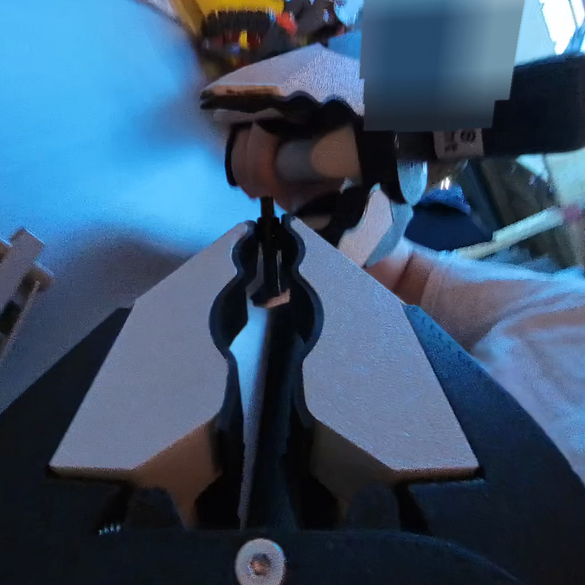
- So how far away from us is the spot at <574, 376> in this picture? Reply in plain English.
- I'd estimate 35.4 cm.
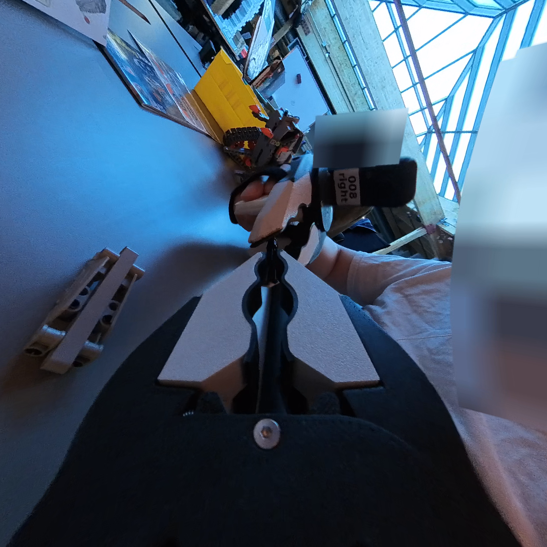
- So how far away from us is the spot at <74, 84> in this picture? Reply in plain English.
- I'd estimate 20.2 cm.
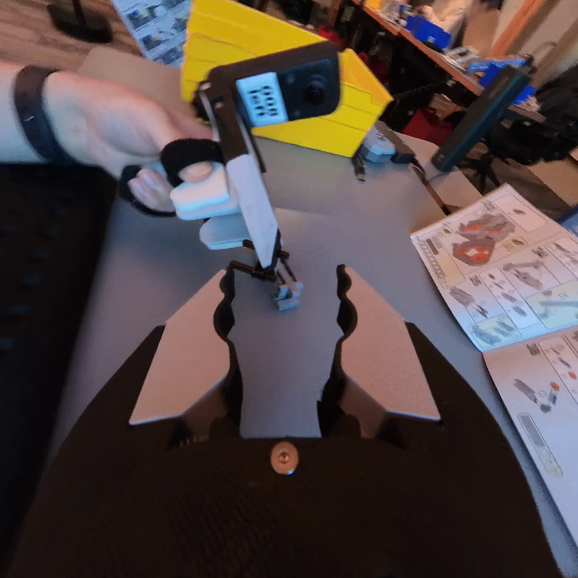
- So how far away from us is the spot at <2, 59> in this picture? Reply in plain English.
- I'd estimate 137.8 cm.
